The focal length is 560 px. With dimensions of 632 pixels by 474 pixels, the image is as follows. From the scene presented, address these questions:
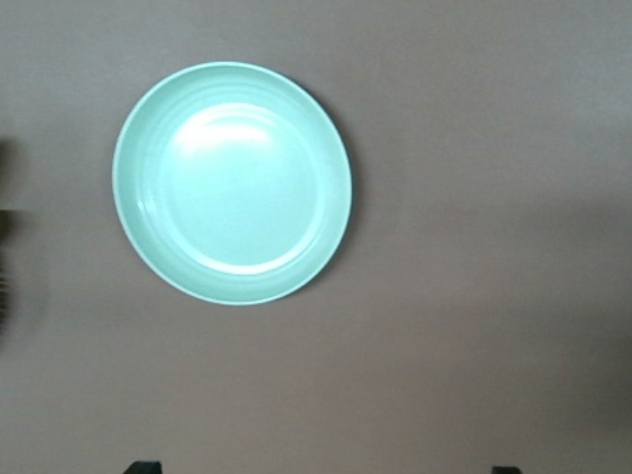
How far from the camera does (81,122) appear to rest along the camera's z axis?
50.3 cm

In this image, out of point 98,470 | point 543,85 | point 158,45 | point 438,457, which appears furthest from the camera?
point 98,470

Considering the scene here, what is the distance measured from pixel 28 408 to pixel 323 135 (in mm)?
398

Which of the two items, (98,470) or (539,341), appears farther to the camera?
(98,470)

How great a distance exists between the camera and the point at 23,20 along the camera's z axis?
0.494 meters

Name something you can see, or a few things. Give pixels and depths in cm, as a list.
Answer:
- plate (231, 184): 49.3 cm

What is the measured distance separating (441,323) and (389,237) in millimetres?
92

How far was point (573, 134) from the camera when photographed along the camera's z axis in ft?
1.485

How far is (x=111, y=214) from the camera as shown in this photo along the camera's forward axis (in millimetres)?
514

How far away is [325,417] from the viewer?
523 millimetres

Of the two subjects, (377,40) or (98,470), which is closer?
(377,40)

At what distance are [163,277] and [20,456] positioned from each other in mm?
252

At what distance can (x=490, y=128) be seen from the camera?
461 millimetres

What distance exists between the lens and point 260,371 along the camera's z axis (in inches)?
20.58

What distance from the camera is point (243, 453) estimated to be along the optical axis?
0.541 m

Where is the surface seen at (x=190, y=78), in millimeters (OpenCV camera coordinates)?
(-99, -125, 464)

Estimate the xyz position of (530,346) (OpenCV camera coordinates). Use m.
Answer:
(0.196, 0.100, 0.487)

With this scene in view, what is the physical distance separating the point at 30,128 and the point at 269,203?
0.216m
